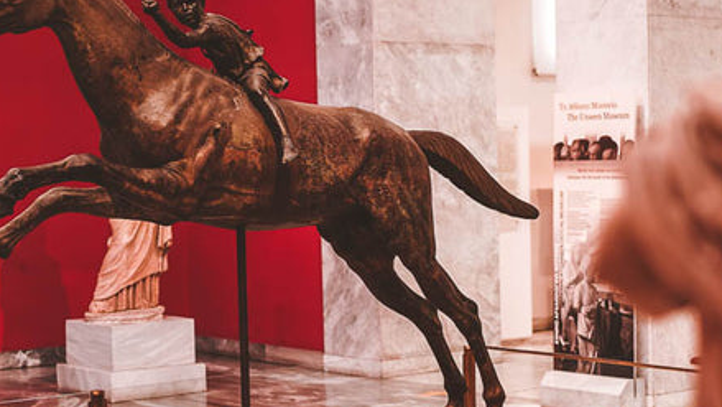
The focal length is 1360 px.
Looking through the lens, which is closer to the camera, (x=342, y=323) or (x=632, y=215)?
(x=632, y=215)

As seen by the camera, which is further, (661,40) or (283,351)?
(283,351)

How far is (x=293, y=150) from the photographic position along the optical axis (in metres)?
5.55

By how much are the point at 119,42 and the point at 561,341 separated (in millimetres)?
5150

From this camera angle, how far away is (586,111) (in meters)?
9.46

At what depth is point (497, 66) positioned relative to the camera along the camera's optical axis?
50.7 ft

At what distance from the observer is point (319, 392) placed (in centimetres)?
1109

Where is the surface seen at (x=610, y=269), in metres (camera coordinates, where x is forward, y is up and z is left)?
(1.33, -0.07, -0.25)

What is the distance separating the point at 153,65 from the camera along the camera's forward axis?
5360 millimetres

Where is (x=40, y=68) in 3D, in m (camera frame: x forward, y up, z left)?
(13.88, 1.34, 3.20)

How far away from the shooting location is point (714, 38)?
945 centimetres

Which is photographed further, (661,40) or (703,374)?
(661,40)

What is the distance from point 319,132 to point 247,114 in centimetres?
39

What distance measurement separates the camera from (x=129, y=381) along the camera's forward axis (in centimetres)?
1109

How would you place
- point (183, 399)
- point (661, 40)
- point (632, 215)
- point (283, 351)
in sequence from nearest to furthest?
point (632, 215) → point (661, 40) → point (183, 399) → point (283, 351)

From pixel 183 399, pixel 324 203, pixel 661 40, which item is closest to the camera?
pixel 324 203

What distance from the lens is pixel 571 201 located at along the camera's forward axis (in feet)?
31.0

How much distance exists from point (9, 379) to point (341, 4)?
4.61 m

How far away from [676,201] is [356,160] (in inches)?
182

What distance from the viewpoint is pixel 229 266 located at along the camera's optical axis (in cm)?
1439

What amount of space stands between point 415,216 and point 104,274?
6367 millimetres

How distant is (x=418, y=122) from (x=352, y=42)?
0.92 metres

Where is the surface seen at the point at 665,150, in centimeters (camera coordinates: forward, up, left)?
(129, 5, -29)
